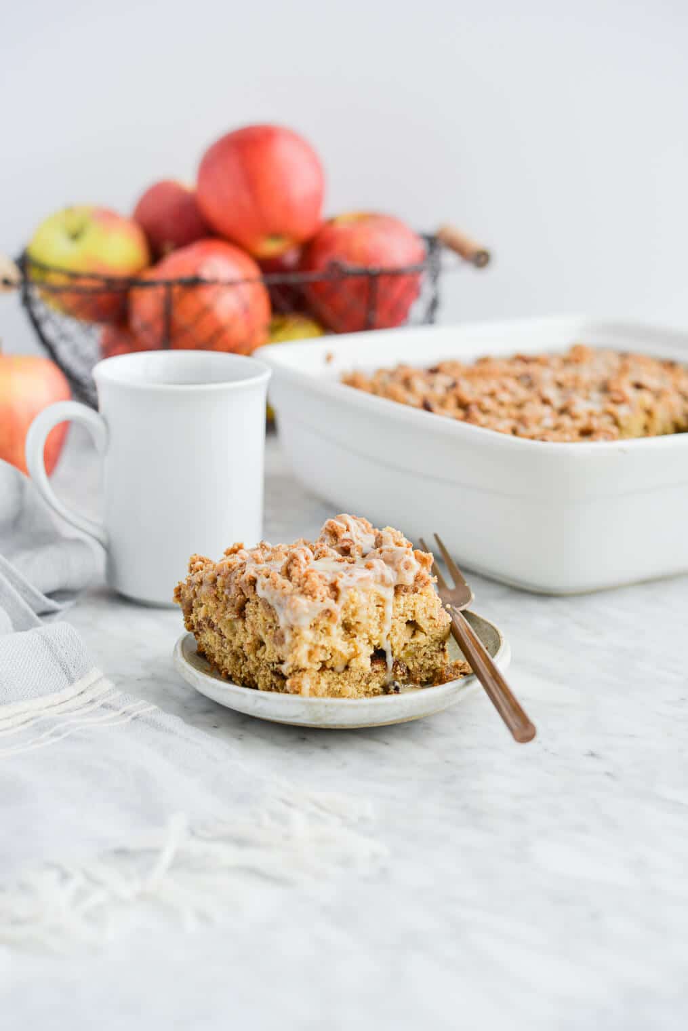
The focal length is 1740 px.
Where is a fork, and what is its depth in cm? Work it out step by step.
Location: (477, 650)
Endpoints: (421, 538), (524, 743)
Size in pixels = sqrt((524 - 421)**2 + (743 - 538)**2) = 229 px
Real size ~ 8.5 cm
Depth = focal length * real size / size in pixels = 1740 * 8.5 / 229 = 64.6 cm
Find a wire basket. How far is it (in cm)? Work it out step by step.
Location: (206, 297)
Endpoints: (33, 326), (486, 260)
Size in pixels = sqrt((486 - 33)**2 + (326 - 260)**2) = 458 px
Real size ~ 27.1 cm
Depth = focal length * real size / size in pixels = 1740 * 27.1 / 458 = 103.0 cm
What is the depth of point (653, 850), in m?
0.594
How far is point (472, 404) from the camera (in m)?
0.856
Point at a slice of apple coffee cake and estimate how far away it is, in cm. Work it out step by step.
Location: (322, 614)
Endpoints: (174, 598), (448, 620)
Size in pixels = sqrt((448 - 174)**2 + (620 - 598)**2) = 275 px
Real size ~ 10.3 cm
Depth = focal length * real size / size in pixels = 1740 * 10.3 / 275 = 65.2 cm
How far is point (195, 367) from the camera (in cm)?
79.8
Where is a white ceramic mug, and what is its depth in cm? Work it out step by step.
Location: (168, 462)
Endpoints: (131, 596), (196, 351)
Size in pixels = sqrt((196 - 131)**2 + (596 - 351)**2) = 253 px
Real size ~ 11.1 cm
Depth = focal length * real size / size in pixels = 1740 * 11.1 / 253 = 76.3 cm
